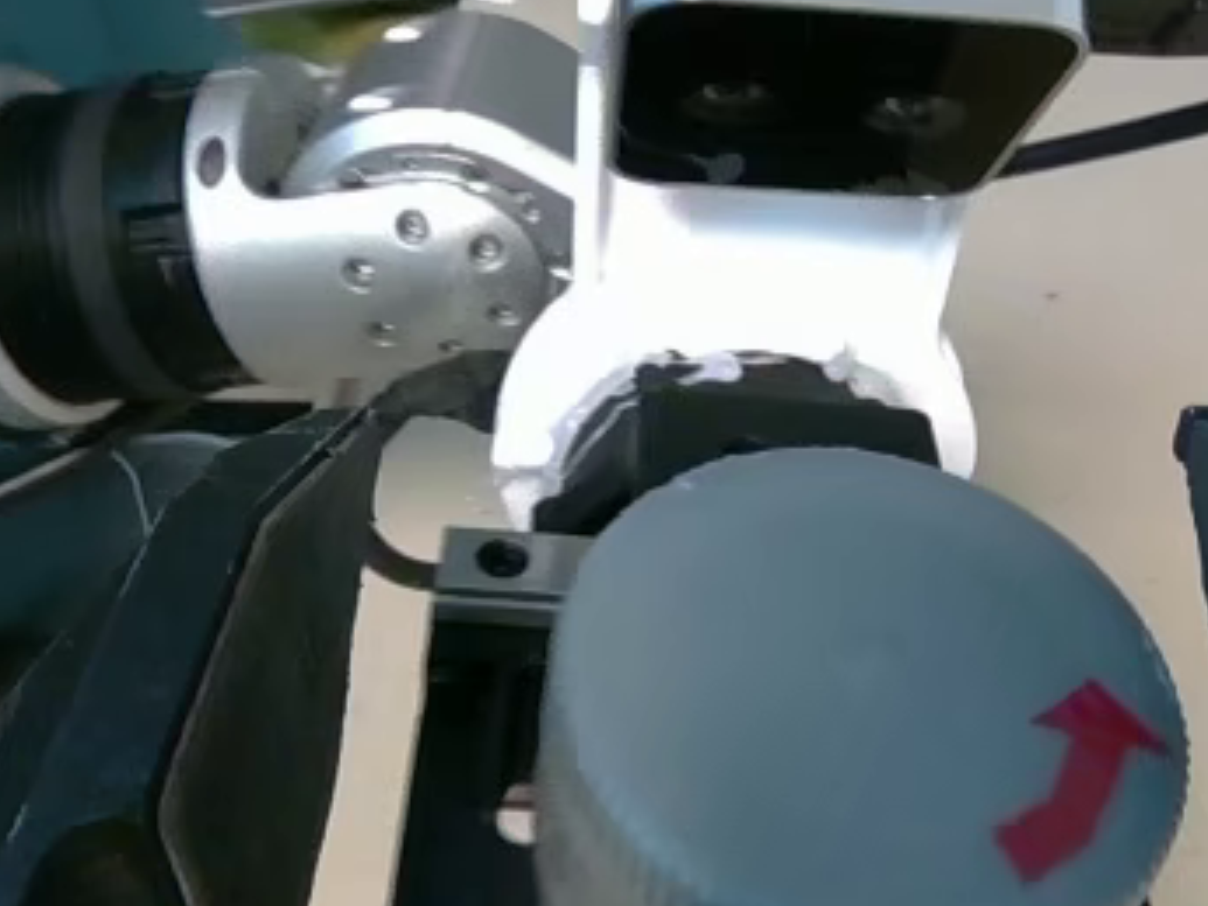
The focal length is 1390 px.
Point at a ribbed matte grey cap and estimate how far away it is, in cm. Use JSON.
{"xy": [849, 711], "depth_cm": 10.2}
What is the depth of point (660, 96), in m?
0.13
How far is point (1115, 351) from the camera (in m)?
0.45
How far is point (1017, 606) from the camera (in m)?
0.11
